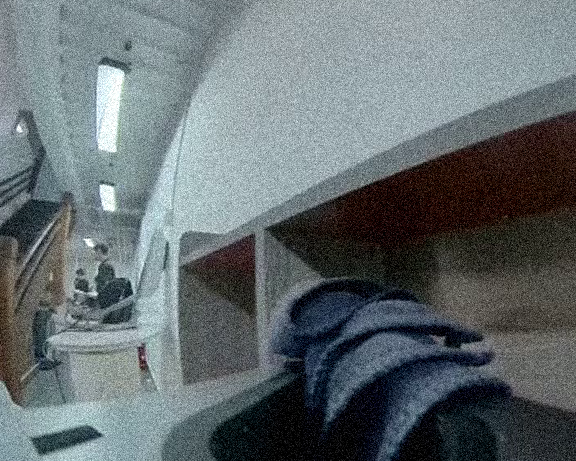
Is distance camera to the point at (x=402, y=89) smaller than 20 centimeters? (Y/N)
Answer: N.
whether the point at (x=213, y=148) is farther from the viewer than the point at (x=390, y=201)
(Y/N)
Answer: Y.
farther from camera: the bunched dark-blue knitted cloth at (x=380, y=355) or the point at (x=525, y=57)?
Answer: The point at (x=525, y=57).
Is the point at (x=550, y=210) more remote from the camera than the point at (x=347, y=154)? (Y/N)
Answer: N.
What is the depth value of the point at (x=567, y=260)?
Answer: About 10.2 centimeters.
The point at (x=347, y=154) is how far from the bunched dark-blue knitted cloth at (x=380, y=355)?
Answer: About 27.3 centimeters.
